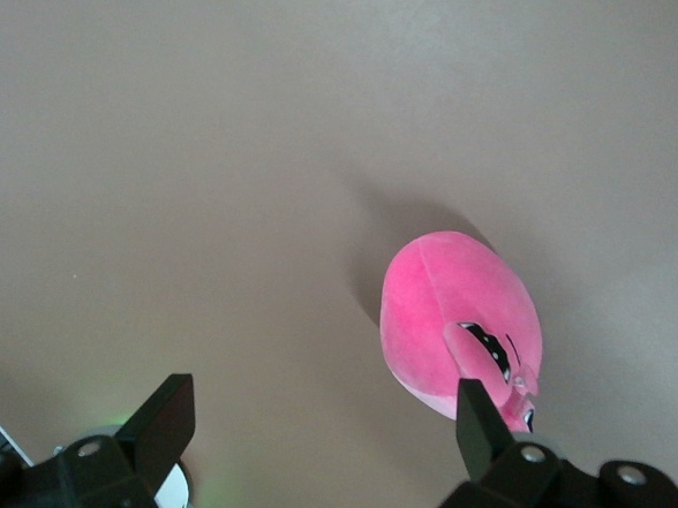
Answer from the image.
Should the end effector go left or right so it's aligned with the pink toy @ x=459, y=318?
right

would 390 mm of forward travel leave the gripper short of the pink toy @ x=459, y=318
no

